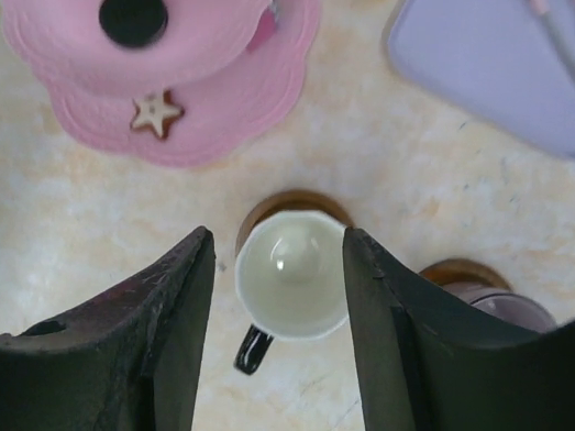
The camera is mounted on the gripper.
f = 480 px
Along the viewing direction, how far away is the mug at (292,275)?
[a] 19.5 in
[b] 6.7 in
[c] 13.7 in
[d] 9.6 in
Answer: [c]
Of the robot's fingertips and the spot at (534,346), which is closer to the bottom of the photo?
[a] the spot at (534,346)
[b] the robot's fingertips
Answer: [a]
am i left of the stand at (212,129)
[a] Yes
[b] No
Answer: [b]
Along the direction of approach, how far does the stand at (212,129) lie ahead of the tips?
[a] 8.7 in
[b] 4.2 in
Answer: [a]
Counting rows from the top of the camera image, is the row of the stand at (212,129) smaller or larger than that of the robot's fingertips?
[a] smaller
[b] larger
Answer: [a]
